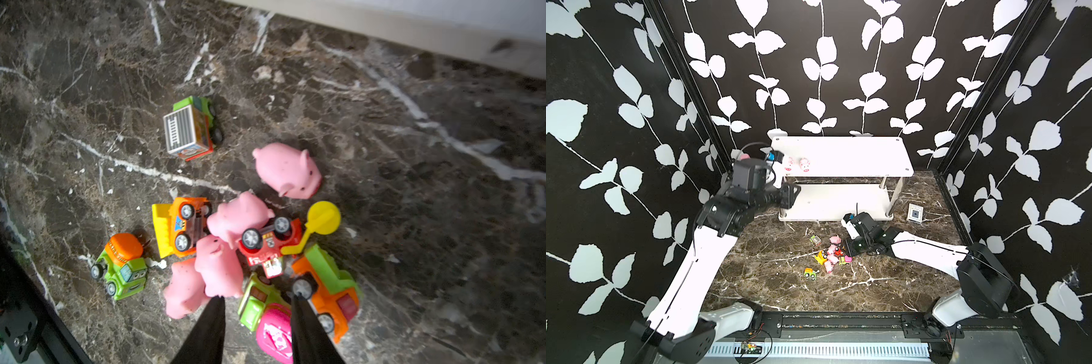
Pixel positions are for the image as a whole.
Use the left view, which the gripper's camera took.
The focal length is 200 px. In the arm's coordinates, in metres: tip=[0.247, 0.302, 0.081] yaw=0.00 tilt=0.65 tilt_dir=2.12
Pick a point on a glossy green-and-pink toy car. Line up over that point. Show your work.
Glossy green-and-pink toy car: at (254, 305)
Where the gripper would land: (282, 271)
Gap right in the image ~ -0.017 m
Gap up in the image ~ -0.020 m
Image right, in the arm's axes = (cos(yaw), sin(yaw)) = (cos(0.00), sin(0.00)) = (1.000, 0.000)
Image up, in the arm's axes = (-sin(yaw), cos(yaw)) = (0.000, 1.000)
Move = gap right * image right + gap up * image up = -0.017 * (1.000, 0.000) + (-0.020) * (0.000, 1.000) = (-0.017, -0.020) m
Target = tip + move = (0.247, 0.302) + (-0.017, -0.020) = (0.230, 0.282) m
Length of the move = sqrt((-0.017)**2 + (-0.020)**2) = 0.026 m
Lined up before the move (within 0.02 m)? 0.026 >= 0.02, so no
